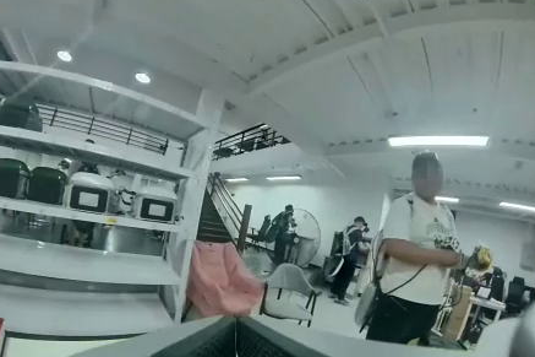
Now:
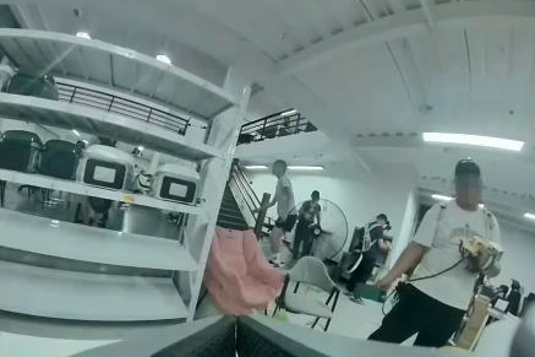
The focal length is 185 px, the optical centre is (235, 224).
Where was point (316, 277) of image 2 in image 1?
[294, 283]
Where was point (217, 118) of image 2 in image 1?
[192, 139]
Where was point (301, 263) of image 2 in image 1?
[279, 270]
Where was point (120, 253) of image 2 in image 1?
[107, 271]
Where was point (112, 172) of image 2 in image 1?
[95, 197]
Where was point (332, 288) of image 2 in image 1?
[310, 292]
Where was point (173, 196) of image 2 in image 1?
[152, 216]
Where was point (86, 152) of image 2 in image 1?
[71, 180]
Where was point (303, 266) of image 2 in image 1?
[281, 273]
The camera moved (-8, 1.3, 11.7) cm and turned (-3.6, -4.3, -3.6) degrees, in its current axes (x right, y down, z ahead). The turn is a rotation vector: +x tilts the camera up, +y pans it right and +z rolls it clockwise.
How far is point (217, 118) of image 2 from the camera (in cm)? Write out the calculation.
Same point in image 1: (192, 139)
Lens distortion: too large to triangulate
Depth ≈ 165.5 cm
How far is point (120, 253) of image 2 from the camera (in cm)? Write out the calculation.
Same point in image 1: (107, 271)
Lens distortion: too large to triangulate
Depth ≈ 116.6 cm
